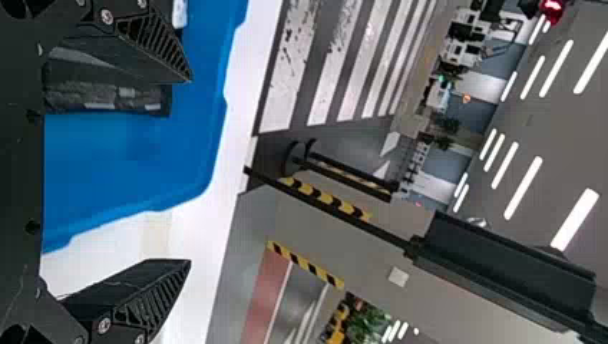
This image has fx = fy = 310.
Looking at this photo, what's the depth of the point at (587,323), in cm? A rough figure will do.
I'd say 130 centimeters.
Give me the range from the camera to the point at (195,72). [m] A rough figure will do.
Roughly 0.34 meters.
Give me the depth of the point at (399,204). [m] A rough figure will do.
It's about 2.84 meters away.
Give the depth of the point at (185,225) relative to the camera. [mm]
The depth is 502 millimeters.
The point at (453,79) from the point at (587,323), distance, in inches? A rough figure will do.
~342 inches
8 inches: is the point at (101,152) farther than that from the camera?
yep
